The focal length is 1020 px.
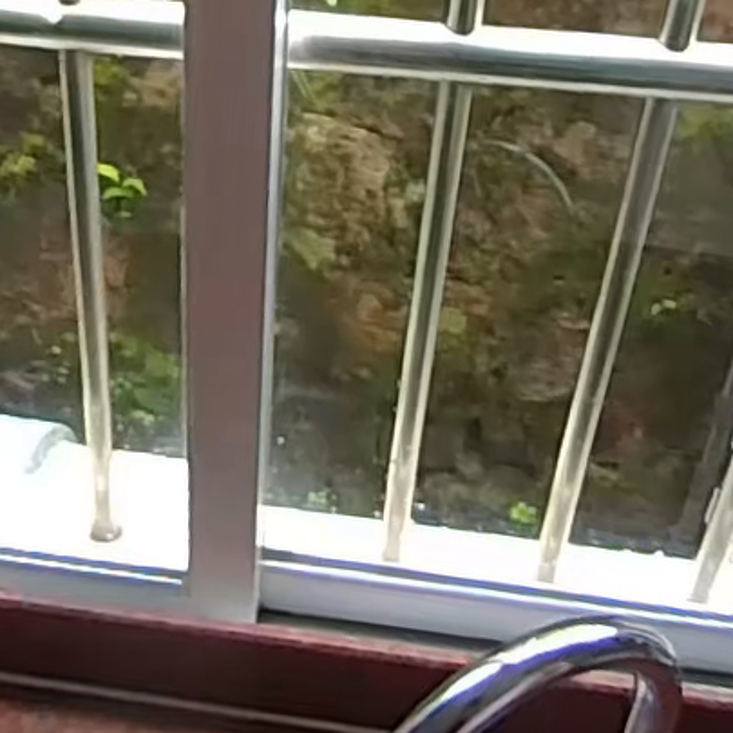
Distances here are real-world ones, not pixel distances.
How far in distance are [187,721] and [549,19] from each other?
134.5 cm

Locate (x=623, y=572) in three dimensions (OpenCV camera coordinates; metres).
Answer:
(0.222, 0.176, 0.929)

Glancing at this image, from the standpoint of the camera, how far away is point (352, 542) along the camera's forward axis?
0.911m

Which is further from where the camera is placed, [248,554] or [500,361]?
[500,361]

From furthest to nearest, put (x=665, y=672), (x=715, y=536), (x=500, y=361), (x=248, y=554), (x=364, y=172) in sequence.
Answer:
(x=500, y=361)
(x=364, y=172)
(x=715, y=536)
(x=248, y=554)
(x=665, y=672)

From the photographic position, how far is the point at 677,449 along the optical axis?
2.105 m

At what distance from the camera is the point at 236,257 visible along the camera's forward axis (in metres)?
0.624

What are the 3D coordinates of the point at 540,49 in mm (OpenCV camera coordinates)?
(111, -204, 645)

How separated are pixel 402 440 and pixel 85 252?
0.294 metres

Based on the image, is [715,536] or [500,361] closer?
[715,536]

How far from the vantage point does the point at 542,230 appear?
1.903m

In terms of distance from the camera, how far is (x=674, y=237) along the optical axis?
1.931m

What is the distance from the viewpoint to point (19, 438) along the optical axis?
1.280 metres

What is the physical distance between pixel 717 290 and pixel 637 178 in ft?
4.247

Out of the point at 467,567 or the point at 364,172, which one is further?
the point at 364,172

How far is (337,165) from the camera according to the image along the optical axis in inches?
72.45

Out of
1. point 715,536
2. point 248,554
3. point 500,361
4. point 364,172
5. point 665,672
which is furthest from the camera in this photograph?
point 500,361

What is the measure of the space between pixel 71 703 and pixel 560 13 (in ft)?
4.494

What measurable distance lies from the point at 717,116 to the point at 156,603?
142.3 cm

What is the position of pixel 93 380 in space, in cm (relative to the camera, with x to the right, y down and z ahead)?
(-22.5, 1.0, 83.4)

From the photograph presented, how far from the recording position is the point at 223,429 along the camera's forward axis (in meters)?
0.704

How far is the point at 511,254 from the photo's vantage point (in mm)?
1951

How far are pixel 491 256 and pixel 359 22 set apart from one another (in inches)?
52.21
